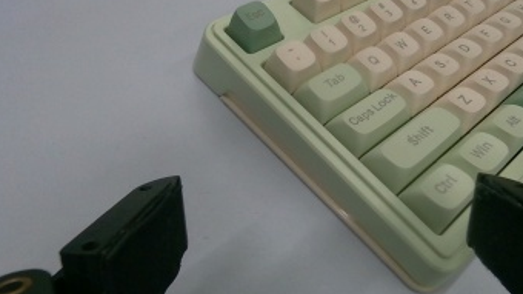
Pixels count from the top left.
Going by the picture alone, is the Ctrl key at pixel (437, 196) up or down from the keyboard at pixel (408, 90)? One word. -> down
Which way should someone move the keyboard at pixel (408, 90) so it appears centred left-to-right in the photo, with the camera unchanged? -> left
At a 3.3 cm opening, is the Ctrl key too wide for the gripper fingers? (yes/no) -> No.
